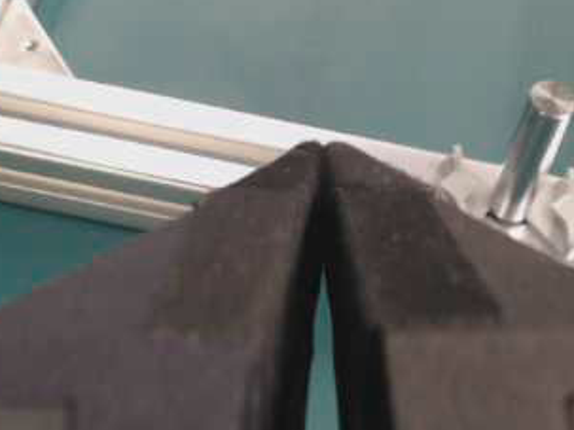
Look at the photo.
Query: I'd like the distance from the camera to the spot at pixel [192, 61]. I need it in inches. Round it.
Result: It's roughly 15 inches from the lens.
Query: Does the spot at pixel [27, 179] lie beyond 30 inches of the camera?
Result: No.
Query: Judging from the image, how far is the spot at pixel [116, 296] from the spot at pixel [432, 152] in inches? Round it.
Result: My estimate is 10 inches.
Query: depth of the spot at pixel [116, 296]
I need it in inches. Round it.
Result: Roughly 4 inches.
